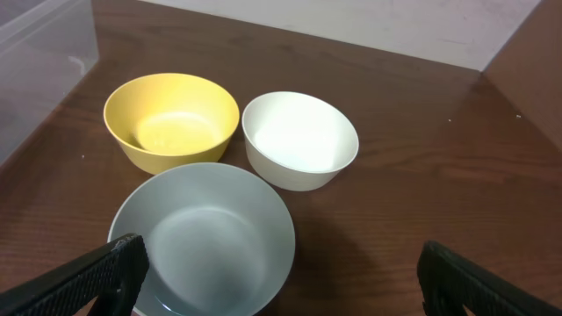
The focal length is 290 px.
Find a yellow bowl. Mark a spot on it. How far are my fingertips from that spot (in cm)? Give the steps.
Where the fingertips would meet: pixel (277, 261), depth ≈ 9.5 cm
Yellow bowl: pixel (170, 111), depth ≈ 31.5 cm
Forward = object depth − fingertip depth = 31.5 − 9.5 = 22.0 cm
Right of the fingertips ≈ -11.9 cm
Down from the fingertips ≈ -8.6 cm
Distance = √(forward² + right² + down²) = √(22.0² + (-11.9)² + (-8.6)²) = 26.4 cm
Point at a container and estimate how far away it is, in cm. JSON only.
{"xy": [47, 33], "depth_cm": 25.1}
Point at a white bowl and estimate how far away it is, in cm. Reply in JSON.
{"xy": [299, 132], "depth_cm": 33.9}
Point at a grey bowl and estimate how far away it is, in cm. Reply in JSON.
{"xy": [205, 211], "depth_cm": 24.8}
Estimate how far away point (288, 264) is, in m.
0.200
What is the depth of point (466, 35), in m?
0.570
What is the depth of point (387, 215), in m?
0.288
